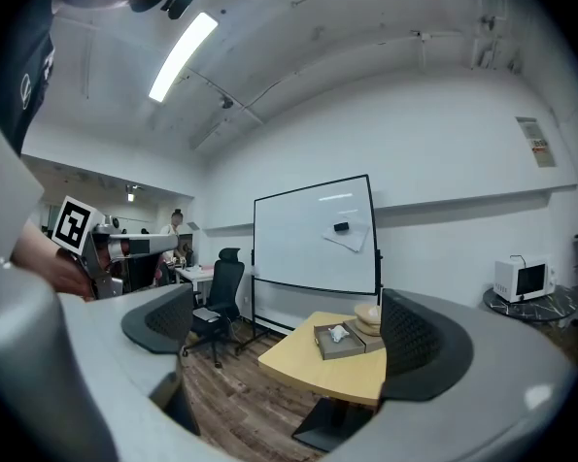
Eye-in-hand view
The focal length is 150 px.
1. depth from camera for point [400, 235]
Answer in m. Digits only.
1.14
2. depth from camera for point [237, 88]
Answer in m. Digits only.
1.42
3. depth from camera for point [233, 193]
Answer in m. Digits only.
2.23
